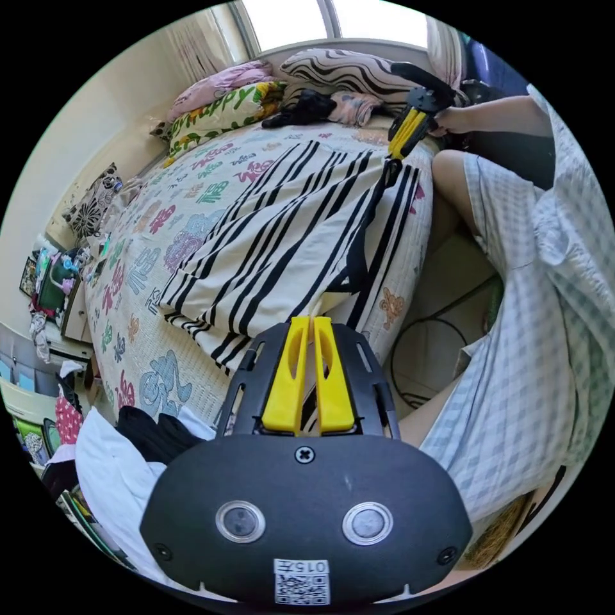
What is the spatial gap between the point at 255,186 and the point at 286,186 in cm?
9.9

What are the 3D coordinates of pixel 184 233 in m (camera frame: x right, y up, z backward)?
(-0.353, 0.227, -0.405)

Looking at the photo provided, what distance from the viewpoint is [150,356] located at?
30.9 cm

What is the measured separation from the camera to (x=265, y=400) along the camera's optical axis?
0.07 metres

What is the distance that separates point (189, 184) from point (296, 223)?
2.038 ft

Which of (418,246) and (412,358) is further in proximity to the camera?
(412,358)

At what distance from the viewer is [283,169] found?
0.38 meters

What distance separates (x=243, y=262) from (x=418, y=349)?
813 millimetres

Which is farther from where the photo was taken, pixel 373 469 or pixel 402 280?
pixel 402 280

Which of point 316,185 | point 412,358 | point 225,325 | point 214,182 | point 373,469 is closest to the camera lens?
point 373,469

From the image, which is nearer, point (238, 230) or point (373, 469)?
point (373, 469)

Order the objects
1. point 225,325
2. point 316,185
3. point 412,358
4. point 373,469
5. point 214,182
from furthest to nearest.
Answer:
point 412,358 → point 214,182 → point 316,185 → point 225,325 → point 373,469

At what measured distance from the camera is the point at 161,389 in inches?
11.18

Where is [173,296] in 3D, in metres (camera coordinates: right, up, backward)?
(-0.269, 0.034, -0.294)

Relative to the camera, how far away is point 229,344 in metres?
0.26

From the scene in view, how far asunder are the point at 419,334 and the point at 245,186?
912 millimetres

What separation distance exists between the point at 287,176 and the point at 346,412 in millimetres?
499

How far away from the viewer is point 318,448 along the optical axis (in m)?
0.05

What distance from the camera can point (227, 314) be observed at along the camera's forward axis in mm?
258

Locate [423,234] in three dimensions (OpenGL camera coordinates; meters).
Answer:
(0.254, 0.178, -0.335)

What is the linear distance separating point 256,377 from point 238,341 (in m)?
0.21

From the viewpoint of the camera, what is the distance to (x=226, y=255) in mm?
301

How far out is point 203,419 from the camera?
0.838 feet
